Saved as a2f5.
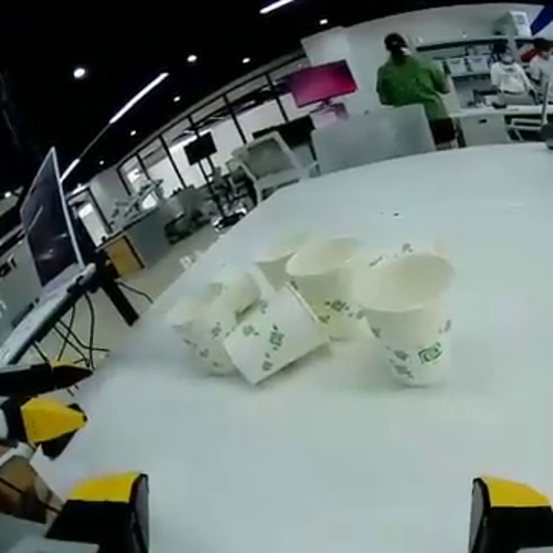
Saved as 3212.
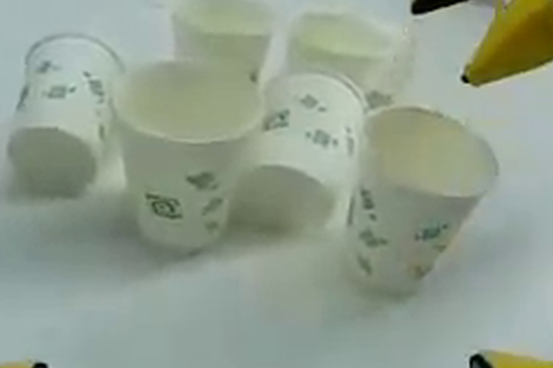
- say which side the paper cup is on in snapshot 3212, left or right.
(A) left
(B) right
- A
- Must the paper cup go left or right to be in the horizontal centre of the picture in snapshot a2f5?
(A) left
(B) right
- A
